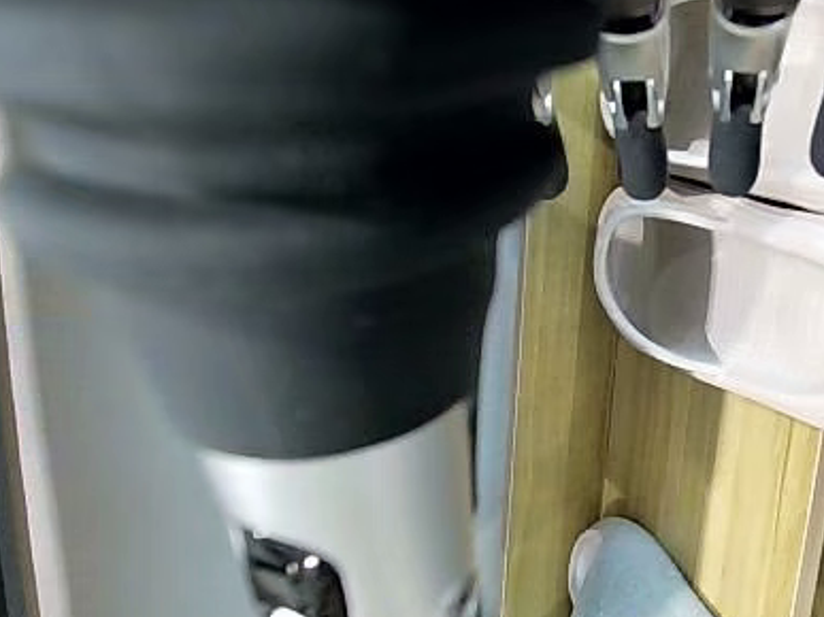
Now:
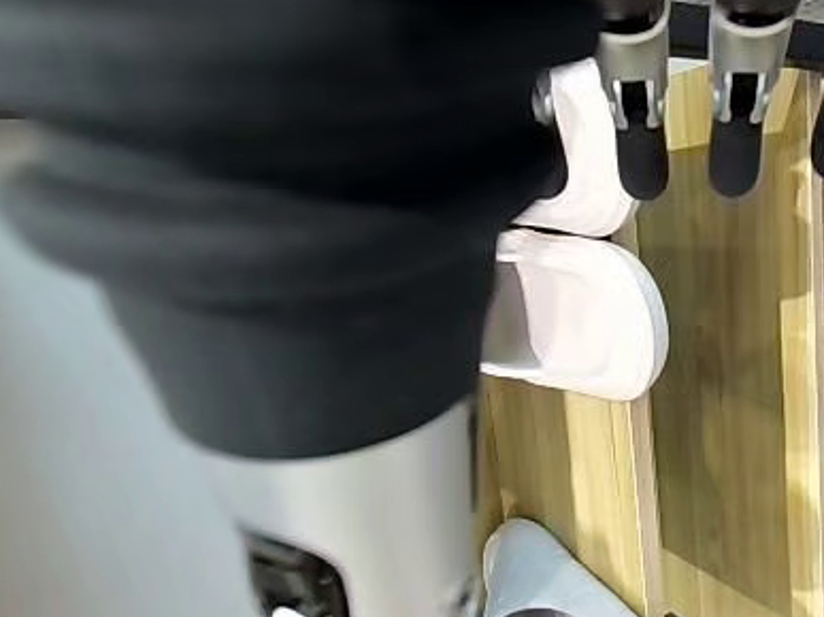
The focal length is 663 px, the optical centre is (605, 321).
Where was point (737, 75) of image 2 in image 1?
on the gripper
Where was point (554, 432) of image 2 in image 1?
[697, 434]
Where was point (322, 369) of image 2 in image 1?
on the gripper
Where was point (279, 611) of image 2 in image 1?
on the gripper
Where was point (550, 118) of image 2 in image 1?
on the gripper
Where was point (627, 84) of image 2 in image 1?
on the gripper
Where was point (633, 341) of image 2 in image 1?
out of view
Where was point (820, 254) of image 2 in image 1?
out of view
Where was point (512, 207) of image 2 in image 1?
on the gripper
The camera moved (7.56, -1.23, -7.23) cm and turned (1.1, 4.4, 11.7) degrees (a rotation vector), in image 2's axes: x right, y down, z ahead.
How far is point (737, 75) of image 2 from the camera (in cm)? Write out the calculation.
Match in image 1: it moves with the camera, so can't triangulate
Depth by eye ≈ 14.9 cm
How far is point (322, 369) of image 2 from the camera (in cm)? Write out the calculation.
Match in image 1: it moves with the camera, so can't triangulate
Depth by eye ≈ 5.2 cm
